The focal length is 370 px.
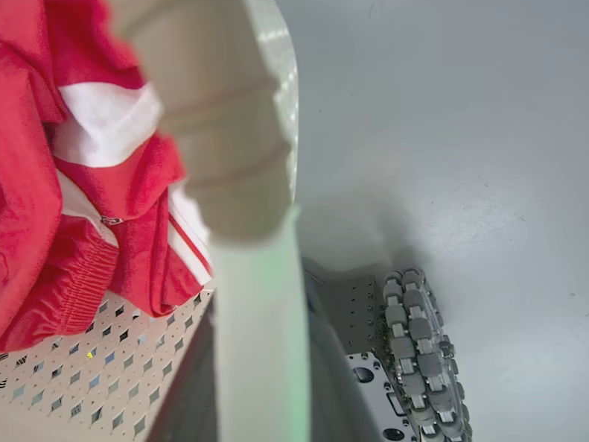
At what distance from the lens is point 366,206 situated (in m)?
0.462

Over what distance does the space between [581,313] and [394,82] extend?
1.202 ft

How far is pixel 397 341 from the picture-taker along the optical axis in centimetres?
36.2

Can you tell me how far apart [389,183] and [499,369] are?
317 mm

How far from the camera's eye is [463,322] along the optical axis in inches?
20.17

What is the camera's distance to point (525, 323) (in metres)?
0.495

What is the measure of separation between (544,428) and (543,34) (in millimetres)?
539

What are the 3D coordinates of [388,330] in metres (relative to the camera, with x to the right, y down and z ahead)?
(0.095, 0.113, 0.386)

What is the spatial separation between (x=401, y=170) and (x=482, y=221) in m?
0.113

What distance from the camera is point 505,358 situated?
522 mm

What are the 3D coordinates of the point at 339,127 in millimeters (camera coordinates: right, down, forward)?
(48, -104, 423)

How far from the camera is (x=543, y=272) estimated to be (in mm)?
463

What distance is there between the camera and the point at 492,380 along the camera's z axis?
1.768 feet

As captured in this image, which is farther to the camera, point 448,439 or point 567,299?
point 567,299

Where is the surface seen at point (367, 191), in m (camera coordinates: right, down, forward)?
(0.086, -0.035, 0.455)

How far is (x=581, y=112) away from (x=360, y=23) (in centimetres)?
23.7

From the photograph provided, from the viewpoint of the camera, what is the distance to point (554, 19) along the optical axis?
14.20 inches

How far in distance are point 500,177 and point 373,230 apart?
0.148 meters

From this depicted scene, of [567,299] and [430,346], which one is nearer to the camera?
[430,346]

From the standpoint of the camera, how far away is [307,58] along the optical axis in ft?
1.286
